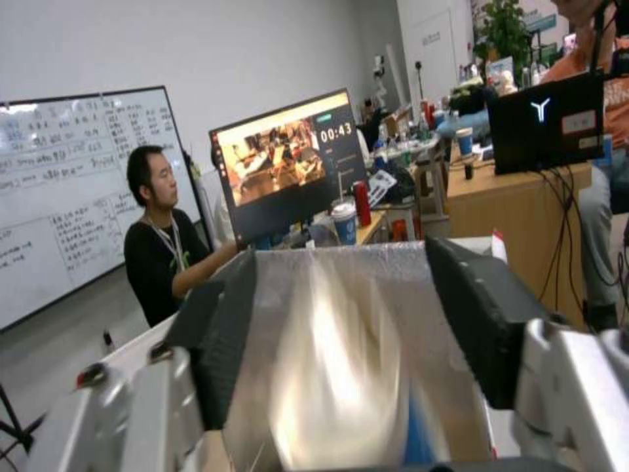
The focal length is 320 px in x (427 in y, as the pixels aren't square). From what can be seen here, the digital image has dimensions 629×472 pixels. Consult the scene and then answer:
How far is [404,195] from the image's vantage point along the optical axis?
65.04 inches

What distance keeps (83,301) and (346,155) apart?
2.00 meters

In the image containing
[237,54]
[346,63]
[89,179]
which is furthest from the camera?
[346,63]

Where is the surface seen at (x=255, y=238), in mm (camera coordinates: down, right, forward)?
(1, -238, 1314)

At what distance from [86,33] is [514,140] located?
9.192 feet

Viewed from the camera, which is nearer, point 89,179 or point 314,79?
point 89,179

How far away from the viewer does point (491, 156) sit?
1652mm

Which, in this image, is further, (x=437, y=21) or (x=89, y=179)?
(x=437, y=21)

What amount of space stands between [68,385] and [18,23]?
177.2 centimetres

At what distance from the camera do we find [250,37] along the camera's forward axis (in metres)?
3.77

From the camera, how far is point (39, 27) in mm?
2088

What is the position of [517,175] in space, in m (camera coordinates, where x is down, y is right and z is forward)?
(-0.195, 0.839, 1.305)

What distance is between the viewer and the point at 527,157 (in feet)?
4.26

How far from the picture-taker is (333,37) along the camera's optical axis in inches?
215.72

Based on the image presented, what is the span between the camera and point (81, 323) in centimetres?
220.5

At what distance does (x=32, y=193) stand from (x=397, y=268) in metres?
2.34

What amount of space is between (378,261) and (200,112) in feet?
10.28

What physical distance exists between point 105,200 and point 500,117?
2.38m

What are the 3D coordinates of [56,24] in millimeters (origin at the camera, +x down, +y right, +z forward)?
(-1097, -1752, 2170)

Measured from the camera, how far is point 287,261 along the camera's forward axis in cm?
36.8

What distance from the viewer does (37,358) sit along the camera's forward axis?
2.00m

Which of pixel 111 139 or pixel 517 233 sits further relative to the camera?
pixel 111 139

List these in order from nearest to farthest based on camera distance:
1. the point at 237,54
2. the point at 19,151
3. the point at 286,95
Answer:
1. the point at 19,151
2. the point at 237,54
3. the point at 286,95
